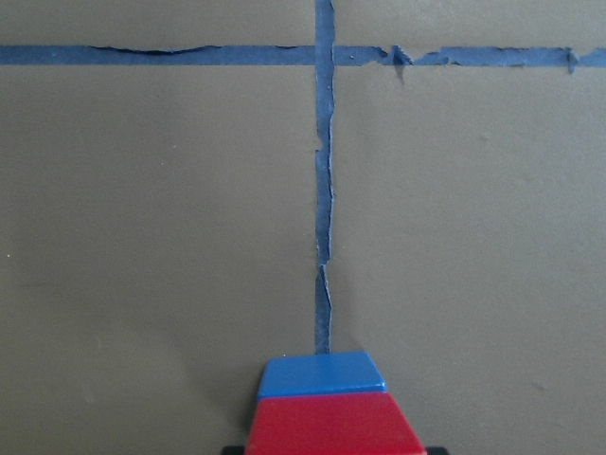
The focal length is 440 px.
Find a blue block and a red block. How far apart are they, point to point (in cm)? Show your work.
Blue block: at (347, 372), depth ≈ 18.7 cm
Red block: at (346, 424), depth ≈ 14.3 cm
Gap across the image ≈ 0.6 cm
Depth gap = 18.7 - 14.3 = 4.4 cm
Straight-line distance = √(gap across the image² + depth gap²) = √(0.6² + 4.4²) = 4.4 cm
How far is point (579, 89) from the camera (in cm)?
22.3
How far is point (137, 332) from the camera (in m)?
0.22
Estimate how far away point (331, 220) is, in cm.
21.9
